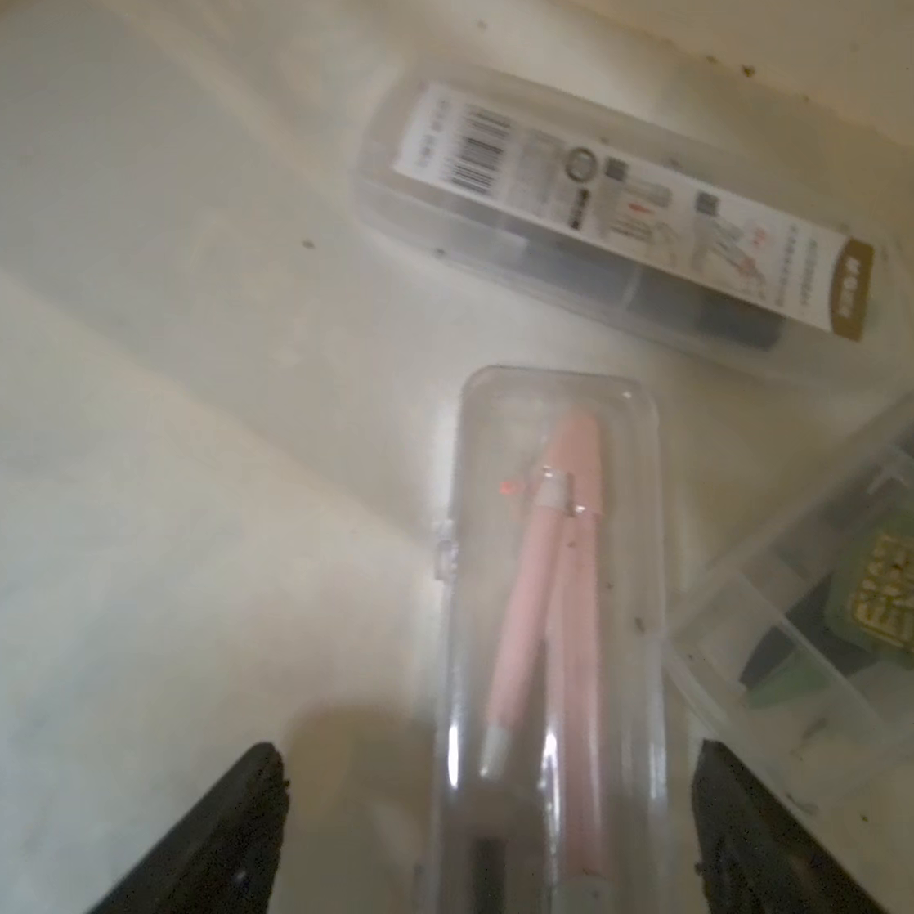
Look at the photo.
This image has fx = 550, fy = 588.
Operator: The pink compass at (x=556, y=595) is on the left or the right of the end effector?
Robot: Right.
Operator: What's the along-axis gap between the gripper tips and the pink compass at (x=556, y=595)? Roughly is fine.
Robot: Roughly 3 centimeters.
